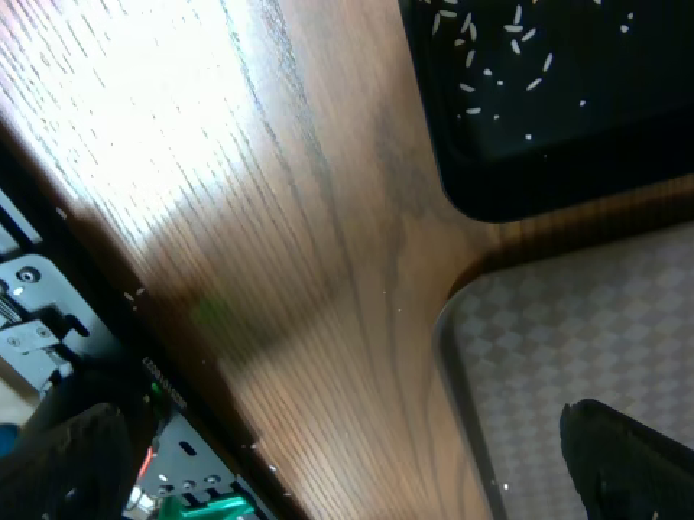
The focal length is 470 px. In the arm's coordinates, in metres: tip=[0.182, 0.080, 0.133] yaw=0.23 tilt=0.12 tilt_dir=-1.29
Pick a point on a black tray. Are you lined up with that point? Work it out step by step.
Black tray: at (687, 110)
Going straight down, the gripper lands at: (340, 162)
Error right in the image ≈ 0.146 m
Error up in the image ≈ 0.028 m
Image right, in the arm's axes = (cos(yaw), sin(yaw)) = (cos(0.23), sin(0.23)) = (0.974, 0.228)
Image up, in the arm's axes = (-sin(yaw), cos(yaw)) = (-0.228, 0.974)
Move = error right × image right + error up × image up = 0.146 × (0.974, 0.228) + 0.028 × (-0.228, 0.974) = (0.136, 0.061) m
Target = tip + move = (0.182, 0.080) + (0.136, 0.061) = (0.318, 0.141) m
Length of the move = √(0.136² + 0.061²) = 0.149 m
Lined up (within 0.02 m)? 0.149 ≥ 0.02, so no
